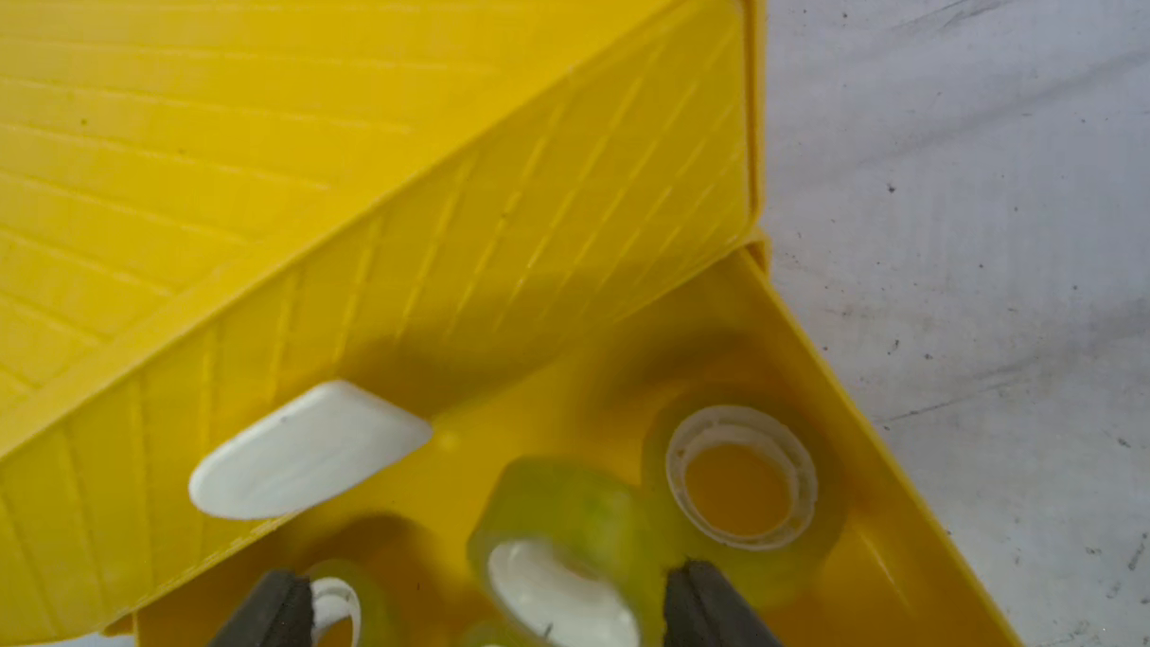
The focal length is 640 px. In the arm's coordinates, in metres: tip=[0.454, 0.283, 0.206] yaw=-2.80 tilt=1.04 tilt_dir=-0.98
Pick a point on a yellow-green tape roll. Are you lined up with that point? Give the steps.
Yellow-green tape roll: at (564, 547)
Spot straight below the gripper: (565, 608)
Error right in the picture ≈ 0.001 m
Error up in the picture ≈ 0.010 m
Picture right, in the arm's axes = (cos(yaw), sin(yaw)) = (cos(-2.80), sin(-2.80)) = (-0.942, -0.335)
Picture up, in the arm's axes = (-sin(yaw), cos(yaw)) = (0.335, -0.942)
Move = error right * picture right + error up * picture up = 0.001 * (-0.942, -0.335) + 0.010 * (0.335, -0.942) = (0.002, -0.010) m
Goal = tip + move = (0.454, 0.283) + (0.002, -0.010) = (0.456, 0.273) m
Length of the move = sqrt(0.002^2 + (-0.010)^2) = 0.010 m
Lined up (within 0.02 m)? 0.010 < 0.02, so yes
